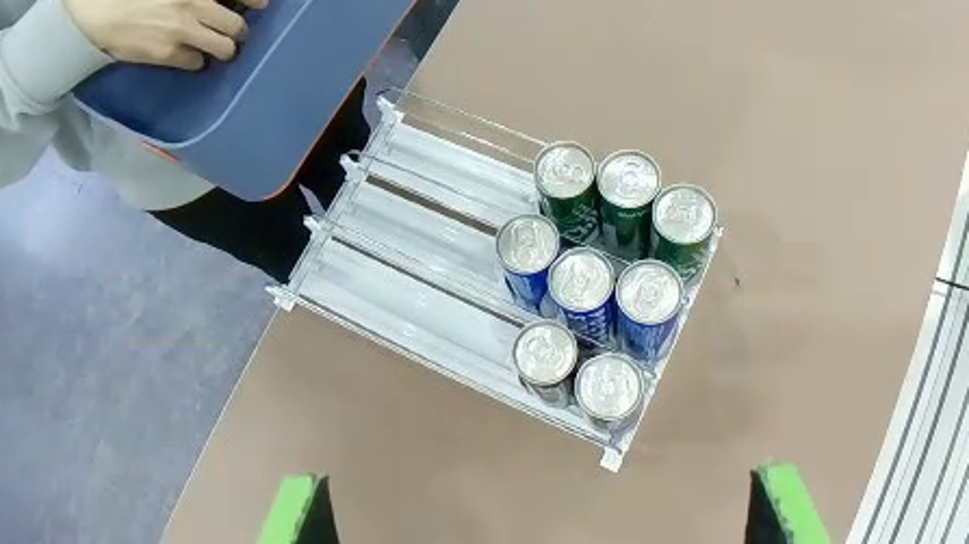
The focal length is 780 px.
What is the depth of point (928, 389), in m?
0.80
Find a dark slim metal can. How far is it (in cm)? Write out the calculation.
Pixel: (566, 172)
Edges: (537, 195), (594, 191)
Apparent size = sqrt((594 - 537)^2 + (195 - 191)^2) = 57 px
Actual size: about 4.5 cm
Distance = focal length * actual size / apparent size = 780 * 4.5 / 57 = 61.6 cm
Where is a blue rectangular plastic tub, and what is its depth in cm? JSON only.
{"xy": [243, 118], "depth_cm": 51.0}
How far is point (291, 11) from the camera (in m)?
0.62
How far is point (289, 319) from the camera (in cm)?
76.2
